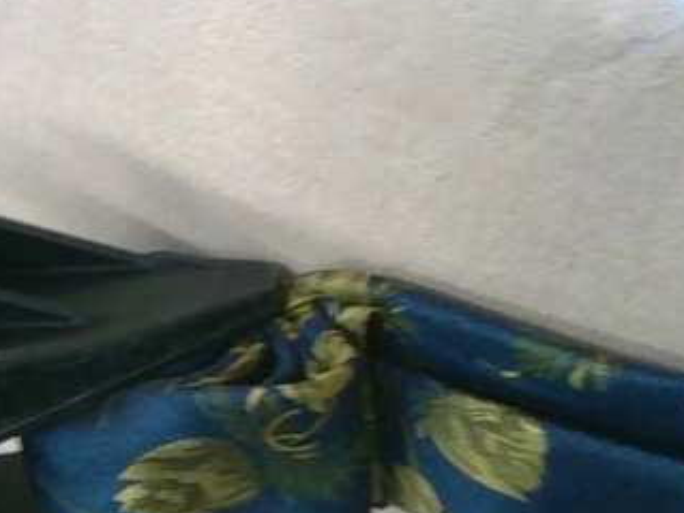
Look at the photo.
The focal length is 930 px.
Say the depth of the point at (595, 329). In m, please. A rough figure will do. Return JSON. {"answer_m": 0.15}
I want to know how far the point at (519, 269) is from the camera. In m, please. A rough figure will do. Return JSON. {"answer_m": 0.15}
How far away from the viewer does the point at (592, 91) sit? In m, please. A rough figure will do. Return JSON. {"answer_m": 0.13}
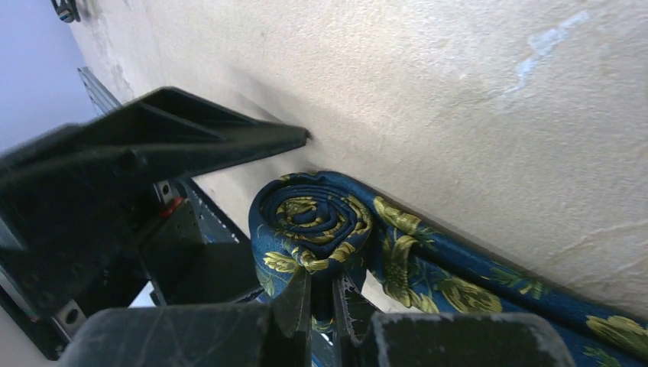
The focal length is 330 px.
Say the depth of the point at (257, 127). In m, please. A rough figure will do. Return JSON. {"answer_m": 0.17}
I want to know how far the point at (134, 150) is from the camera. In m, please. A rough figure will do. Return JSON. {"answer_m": 0.13}
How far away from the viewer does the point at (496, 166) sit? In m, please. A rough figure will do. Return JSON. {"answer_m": 0.11}
